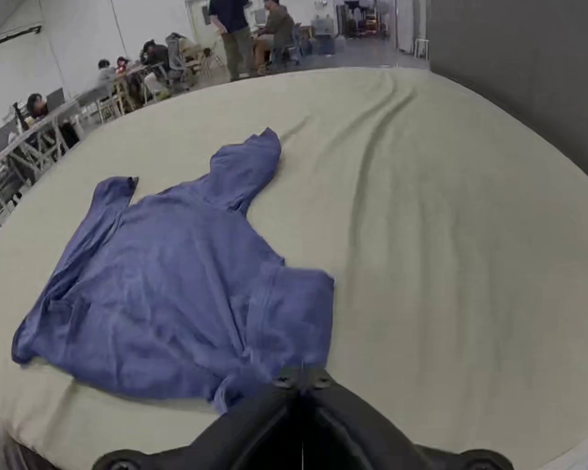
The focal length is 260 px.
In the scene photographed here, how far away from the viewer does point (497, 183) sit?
34.5 centimetres

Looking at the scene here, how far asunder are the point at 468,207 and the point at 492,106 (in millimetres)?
653

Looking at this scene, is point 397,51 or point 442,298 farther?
point 397,51

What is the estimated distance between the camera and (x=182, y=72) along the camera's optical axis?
3740mm

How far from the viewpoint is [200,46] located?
4375 mm

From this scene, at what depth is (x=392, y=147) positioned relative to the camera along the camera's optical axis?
0.448 metres

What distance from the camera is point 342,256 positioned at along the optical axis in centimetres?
28.2

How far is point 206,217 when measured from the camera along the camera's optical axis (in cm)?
35.2

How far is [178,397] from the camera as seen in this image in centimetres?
18.8

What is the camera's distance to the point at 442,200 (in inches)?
12.91

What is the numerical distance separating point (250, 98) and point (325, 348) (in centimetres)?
86.4

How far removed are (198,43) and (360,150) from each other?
23.606 ft

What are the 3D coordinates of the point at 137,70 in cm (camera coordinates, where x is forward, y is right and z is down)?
(342.8, -273.0, -292.9)

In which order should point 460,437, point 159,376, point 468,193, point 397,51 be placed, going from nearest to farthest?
point 460,437 < point 159,376 < point 468,193 < point 397,51

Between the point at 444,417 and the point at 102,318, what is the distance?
377mm

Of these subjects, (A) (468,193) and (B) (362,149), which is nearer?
(A) (468,193)

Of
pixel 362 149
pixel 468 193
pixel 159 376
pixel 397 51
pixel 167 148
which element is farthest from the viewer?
pixel 397 51

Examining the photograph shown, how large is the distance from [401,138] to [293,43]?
393.7 centimetres

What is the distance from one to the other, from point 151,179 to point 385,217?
18.41 inches

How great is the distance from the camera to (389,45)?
18.841ft

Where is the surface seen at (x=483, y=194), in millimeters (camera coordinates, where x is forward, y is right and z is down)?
(328, 292, -67)

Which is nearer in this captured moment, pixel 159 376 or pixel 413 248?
pixel 159 376

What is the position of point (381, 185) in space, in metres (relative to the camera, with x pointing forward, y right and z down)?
(0.366, 0.130, -0.075)
